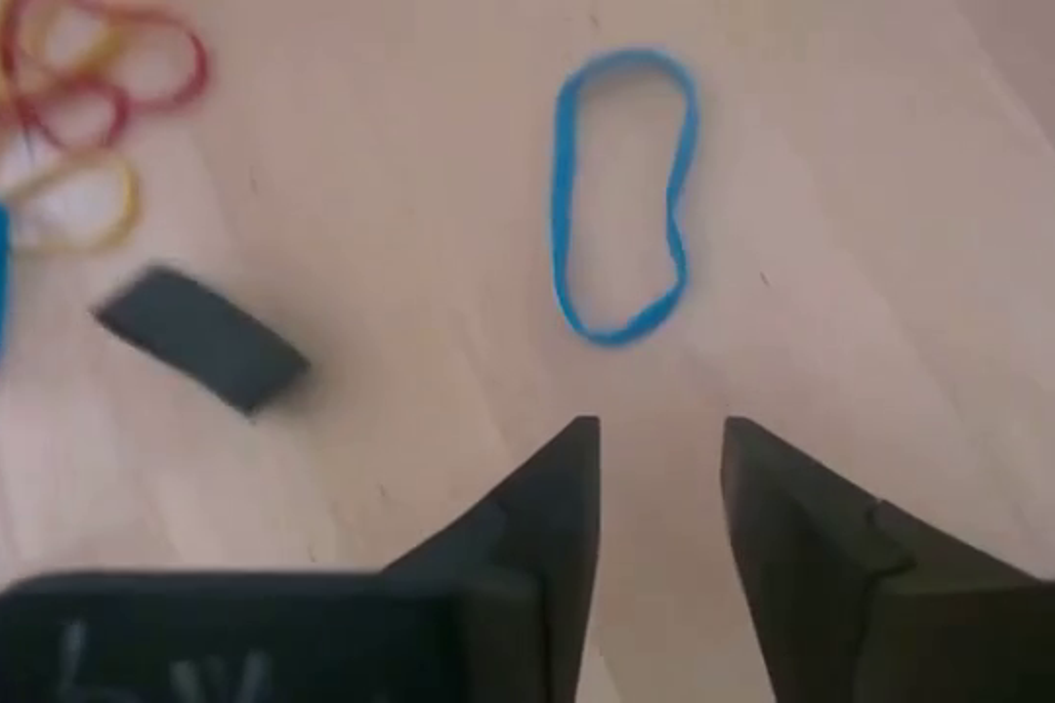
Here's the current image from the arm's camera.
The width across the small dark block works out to 1.9 centimetres.
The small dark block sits 15.2 centimetres from the camera.
